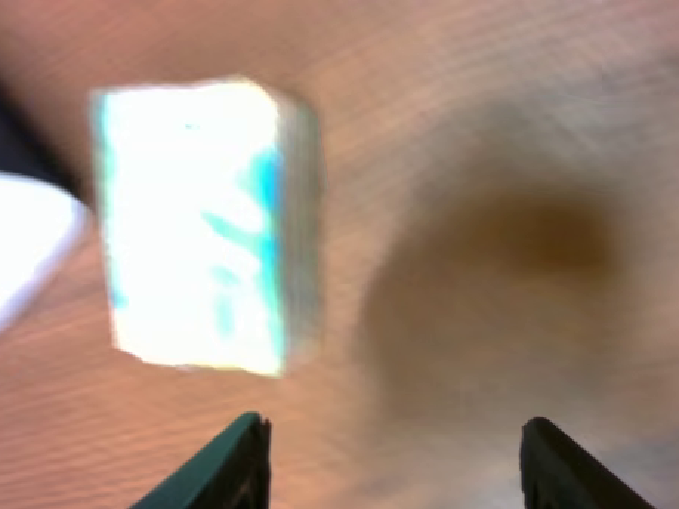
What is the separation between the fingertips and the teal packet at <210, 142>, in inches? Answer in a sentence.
The separation between the fingertips and the teal packet at <210, 142> measures 3.4 in.
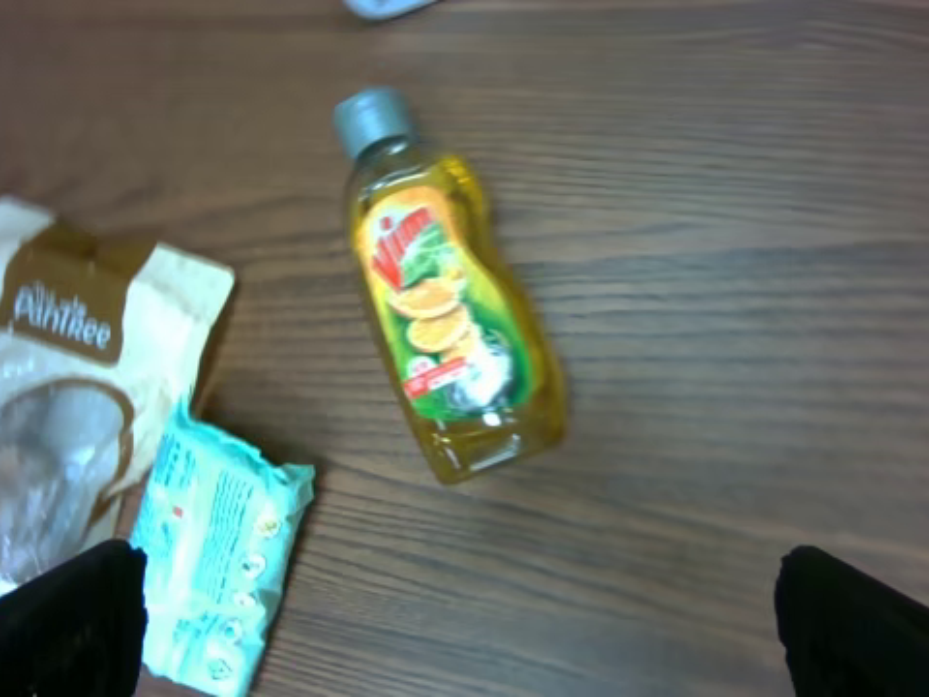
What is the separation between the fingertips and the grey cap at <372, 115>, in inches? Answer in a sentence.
The separation between the fingertips and the grey cap at <372, 115> measures 8.5 in.
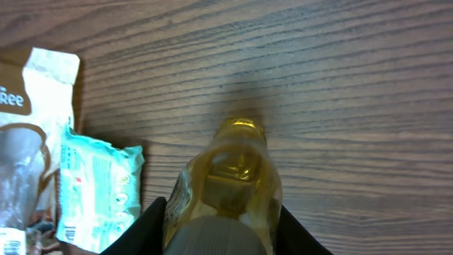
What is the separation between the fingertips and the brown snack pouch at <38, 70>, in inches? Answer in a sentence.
The separation between the fingertips and the brown snack pouch at <38, 70> measures 8.4 in.
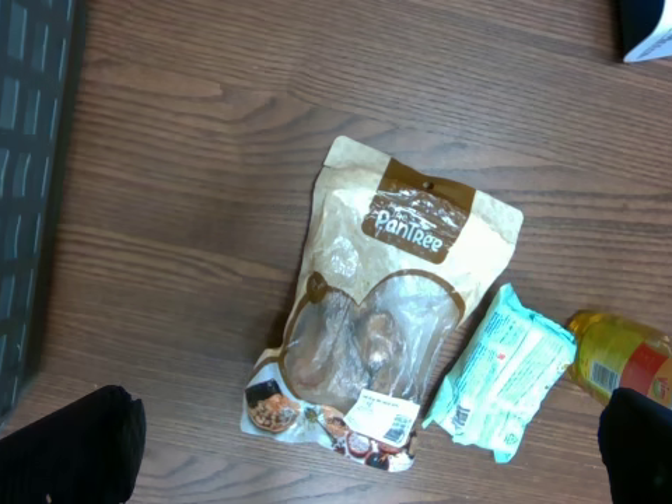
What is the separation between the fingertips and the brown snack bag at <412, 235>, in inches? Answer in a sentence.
The separation between the fingertips and the brown snack bag at <412, 235> measures 9.8 in.
